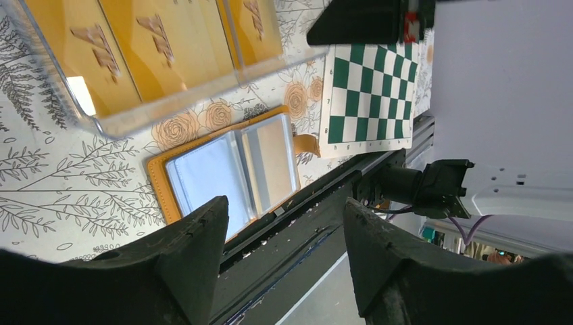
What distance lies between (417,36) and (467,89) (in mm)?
583

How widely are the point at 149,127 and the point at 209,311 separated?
5.83 inches

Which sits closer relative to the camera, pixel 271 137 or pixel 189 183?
pixel 189 183

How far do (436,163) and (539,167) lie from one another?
0.357 m

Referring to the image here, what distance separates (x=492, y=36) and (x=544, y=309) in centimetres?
75.5

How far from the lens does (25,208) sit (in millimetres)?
167

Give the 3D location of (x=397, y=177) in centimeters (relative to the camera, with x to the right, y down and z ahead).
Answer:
(18.6, 1.9, 49.3)

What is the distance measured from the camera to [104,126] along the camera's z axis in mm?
190

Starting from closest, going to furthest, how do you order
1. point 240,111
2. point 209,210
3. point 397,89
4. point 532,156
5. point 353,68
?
point 209,210
point 240,111
point 353,68
point 397,89
point 532,156

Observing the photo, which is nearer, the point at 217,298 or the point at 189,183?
the point at 189,183

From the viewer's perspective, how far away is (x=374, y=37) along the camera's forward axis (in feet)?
0.733

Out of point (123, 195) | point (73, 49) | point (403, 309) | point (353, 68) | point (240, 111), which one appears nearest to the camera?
point (403, 309)

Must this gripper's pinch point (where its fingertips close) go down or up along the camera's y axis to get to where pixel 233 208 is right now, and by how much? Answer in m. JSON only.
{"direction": "down", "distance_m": 0.023}

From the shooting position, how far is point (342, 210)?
1.470 feet

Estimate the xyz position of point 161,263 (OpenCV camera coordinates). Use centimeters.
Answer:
(-3.1, 2.4, 7.1)

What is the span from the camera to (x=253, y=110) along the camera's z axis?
28.5cm

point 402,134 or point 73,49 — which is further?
point 402,134

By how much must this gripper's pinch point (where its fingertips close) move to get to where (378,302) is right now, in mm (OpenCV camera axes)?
(30, 23, -61)

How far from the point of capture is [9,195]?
0.161m

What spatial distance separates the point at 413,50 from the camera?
1.828 feet

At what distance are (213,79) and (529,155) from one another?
713 millimetres

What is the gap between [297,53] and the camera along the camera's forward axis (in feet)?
1.047

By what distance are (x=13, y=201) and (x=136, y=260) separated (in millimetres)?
153

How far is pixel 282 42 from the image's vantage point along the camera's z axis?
29.9 centimetres

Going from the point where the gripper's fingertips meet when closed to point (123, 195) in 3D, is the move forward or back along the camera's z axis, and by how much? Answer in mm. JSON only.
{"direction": "forward", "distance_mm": 57}

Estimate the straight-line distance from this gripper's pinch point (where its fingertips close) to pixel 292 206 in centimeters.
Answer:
21.6

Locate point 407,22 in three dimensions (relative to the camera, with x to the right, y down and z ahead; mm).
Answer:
(81, -97, 197)
